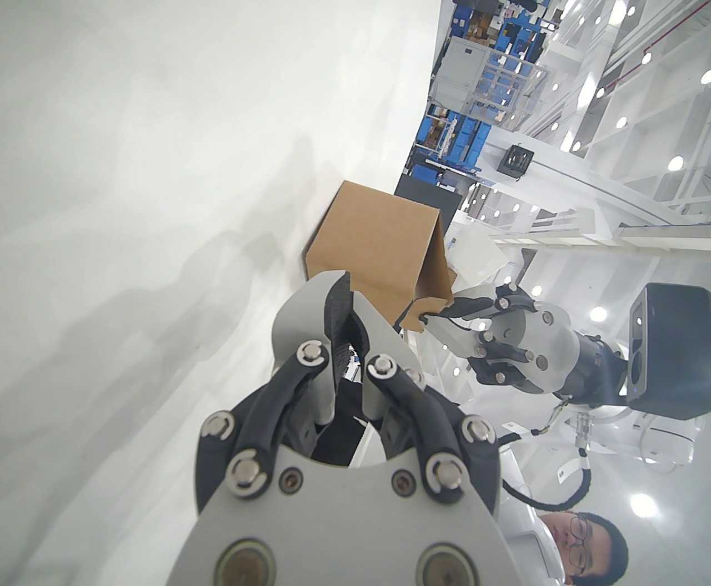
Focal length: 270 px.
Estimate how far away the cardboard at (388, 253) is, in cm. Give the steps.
True span: about 11.1 cm
Edge pixels: (323, 220), (450, 285)
Span in the image = sqrt((450 - 323)^2 + (285 - 220)^2) = 143 px
Depth = focal length * true span / span in the image = 270 * 11.1 / 143 = 21.0 cm
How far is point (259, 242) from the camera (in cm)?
13.0
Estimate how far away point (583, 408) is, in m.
0.217
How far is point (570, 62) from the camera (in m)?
5.378
